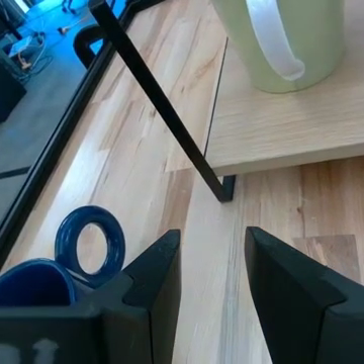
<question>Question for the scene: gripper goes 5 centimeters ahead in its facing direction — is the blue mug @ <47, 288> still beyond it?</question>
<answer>yes</answer>
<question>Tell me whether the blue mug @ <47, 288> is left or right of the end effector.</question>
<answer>left</answer>
